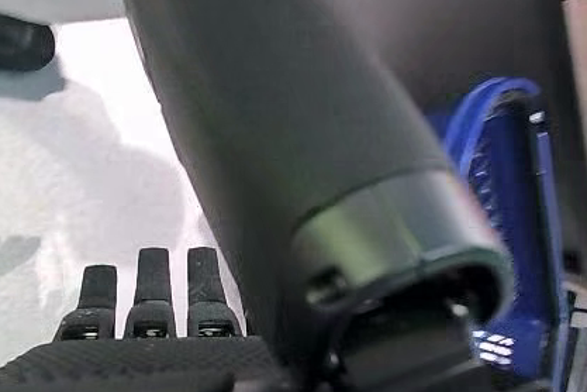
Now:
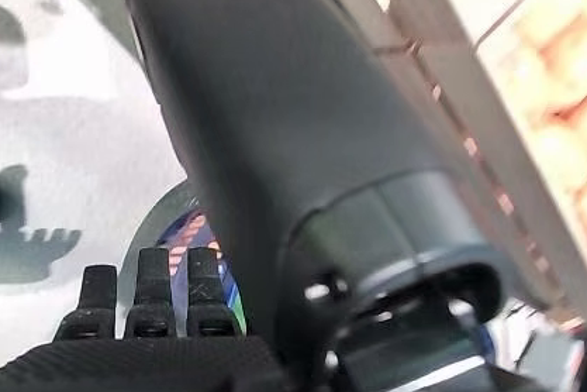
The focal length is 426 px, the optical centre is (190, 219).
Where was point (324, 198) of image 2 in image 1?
moved
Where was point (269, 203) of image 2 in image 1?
on the gripper
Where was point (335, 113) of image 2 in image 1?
on the gripper
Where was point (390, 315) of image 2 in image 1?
on the gripper
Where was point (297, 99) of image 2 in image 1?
on the gripper
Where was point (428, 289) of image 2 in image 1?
on the gripper
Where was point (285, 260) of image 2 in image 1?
on the gripper
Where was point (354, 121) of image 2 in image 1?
on the gripper
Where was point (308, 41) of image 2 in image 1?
on the gripper
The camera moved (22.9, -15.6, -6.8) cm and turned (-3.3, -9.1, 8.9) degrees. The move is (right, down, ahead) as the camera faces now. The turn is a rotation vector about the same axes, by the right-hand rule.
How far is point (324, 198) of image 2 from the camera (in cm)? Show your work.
Match in image 1: it moved, so can't triangulate
Depth by eye ≈ 5.7 cm
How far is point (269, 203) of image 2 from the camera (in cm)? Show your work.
Match in image 1: it moves with the camera, so can't triangulate
Depth by eye ≈ 6.0 cm
